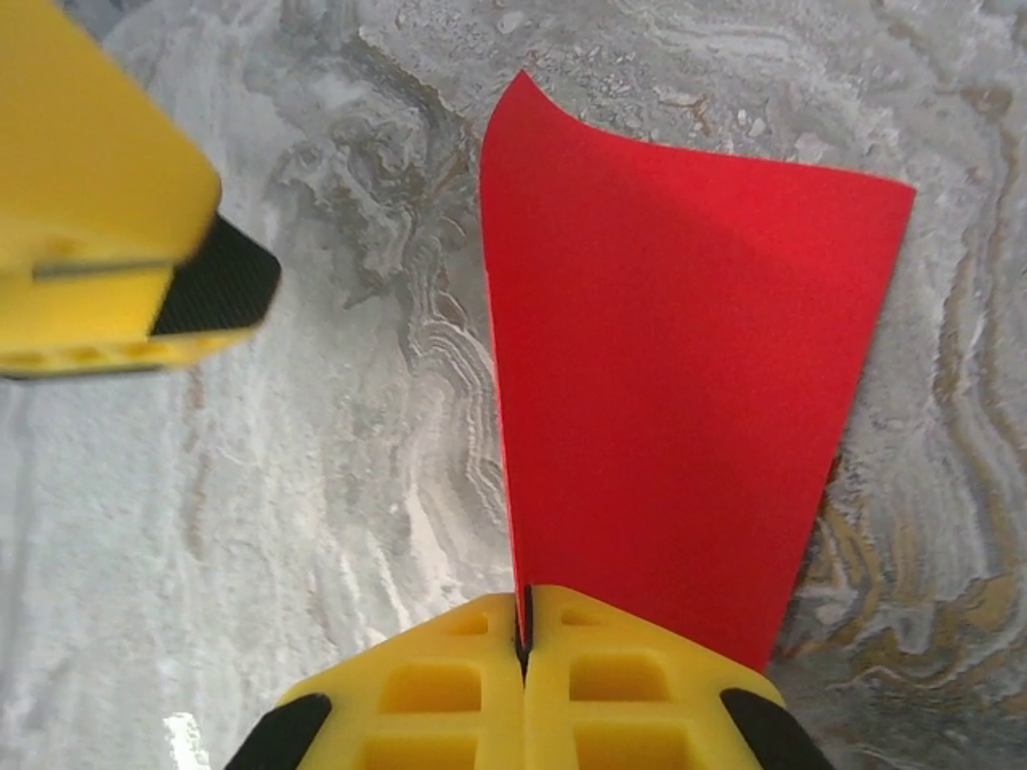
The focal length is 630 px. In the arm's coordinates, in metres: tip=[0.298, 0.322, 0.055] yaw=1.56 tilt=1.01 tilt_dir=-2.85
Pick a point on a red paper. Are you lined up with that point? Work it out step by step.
Red paper: pixel (686, 297)
Spot straight below the gripper: (609, 646)
Error right in the picture: about 0.027 m
Error up in the picture: about 0.070 m
Picture right, in the arm's axes = (cos(yaw), sin(yaw)) = (cos(1.56), sin(1.56)) = (0.011, 1.000)
Picture up, in the arm's axes = (-sin(yaw), cos(yaw)) = (-1.000, 0.011)
Move = error right * picture right + error up * picture up = 0.027 * (0.011, 1.000) + 0.070 * (-1.000, 0.011) = (-0.070, 0.028) m
Goal = tip + move = (0.298, 0.322) + (-0.070, 0.028) = (0.228, 0.350) m
Distance to move = sqrt((-0.070)^2 + 0.028^2) = 0.075 m
Lined up (within 0.02 m)? 0.075 >= 0.02, so no
